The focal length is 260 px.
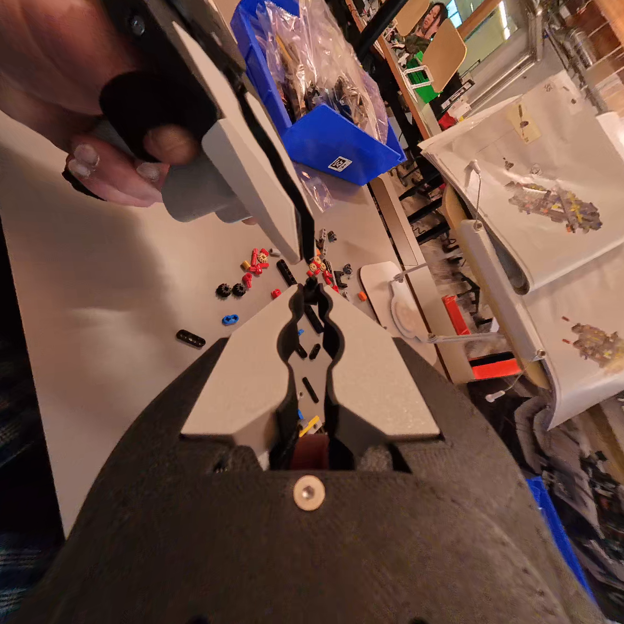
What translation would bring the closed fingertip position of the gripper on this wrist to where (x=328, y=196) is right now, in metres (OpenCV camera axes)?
(0.027, -0.185, 0.302)

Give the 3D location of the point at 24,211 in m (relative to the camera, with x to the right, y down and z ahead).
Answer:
(-0.192, -0.067, 0.175)

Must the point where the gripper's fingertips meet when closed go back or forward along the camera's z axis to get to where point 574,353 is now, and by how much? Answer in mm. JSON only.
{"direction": "forward", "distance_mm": 208}

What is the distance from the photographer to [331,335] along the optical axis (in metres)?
0.104

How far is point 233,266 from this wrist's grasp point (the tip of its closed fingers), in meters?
0.154

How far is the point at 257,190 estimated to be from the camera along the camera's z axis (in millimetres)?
115

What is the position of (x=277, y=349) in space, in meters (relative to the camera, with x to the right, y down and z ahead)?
(-0.012, 0.013, 0.089)

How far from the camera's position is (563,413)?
0.396m

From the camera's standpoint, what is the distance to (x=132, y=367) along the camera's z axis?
18.7 cm

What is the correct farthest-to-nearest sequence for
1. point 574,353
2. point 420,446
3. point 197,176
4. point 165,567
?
point 574,353, point 197,176, point 420,446, point 165,567

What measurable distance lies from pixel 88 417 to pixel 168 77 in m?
0.187

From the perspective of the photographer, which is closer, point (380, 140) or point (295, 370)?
point (295, 370)

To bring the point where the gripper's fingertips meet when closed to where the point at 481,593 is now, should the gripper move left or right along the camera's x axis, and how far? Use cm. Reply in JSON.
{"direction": "right", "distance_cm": 2.5}

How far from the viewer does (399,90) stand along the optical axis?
6.027 ft

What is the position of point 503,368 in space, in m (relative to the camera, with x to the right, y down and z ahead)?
(2.016, 0.593, 2.755)

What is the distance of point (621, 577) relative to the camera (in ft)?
1.343

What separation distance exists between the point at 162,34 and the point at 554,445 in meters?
0.733

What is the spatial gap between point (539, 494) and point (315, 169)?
2.114ft

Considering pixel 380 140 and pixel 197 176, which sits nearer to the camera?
pixel 197 176

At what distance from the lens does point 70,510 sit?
0.475ft

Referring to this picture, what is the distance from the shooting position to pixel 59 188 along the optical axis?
193mm

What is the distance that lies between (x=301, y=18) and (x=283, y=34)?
0.035m

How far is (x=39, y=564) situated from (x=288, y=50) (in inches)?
24.14

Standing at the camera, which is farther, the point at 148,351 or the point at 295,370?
the point at 295,370

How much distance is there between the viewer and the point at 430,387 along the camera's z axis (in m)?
0.076

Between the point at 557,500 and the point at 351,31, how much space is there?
2816mm

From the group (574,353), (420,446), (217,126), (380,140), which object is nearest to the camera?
(420,446)
